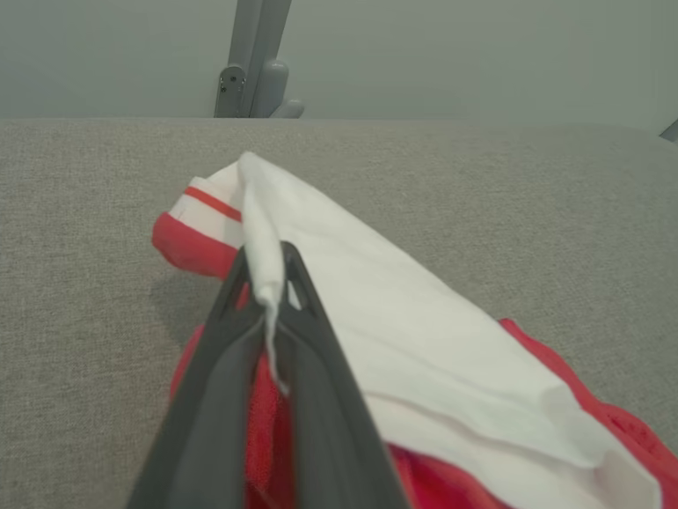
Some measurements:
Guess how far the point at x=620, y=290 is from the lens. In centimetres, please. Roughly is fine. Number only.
30
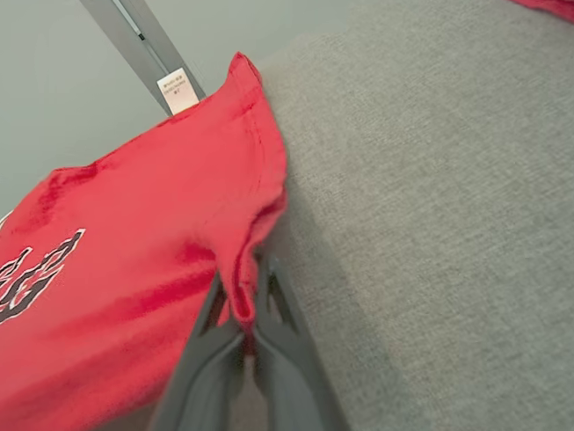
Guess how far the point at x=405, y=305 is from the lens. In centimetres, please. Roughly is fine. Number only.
16
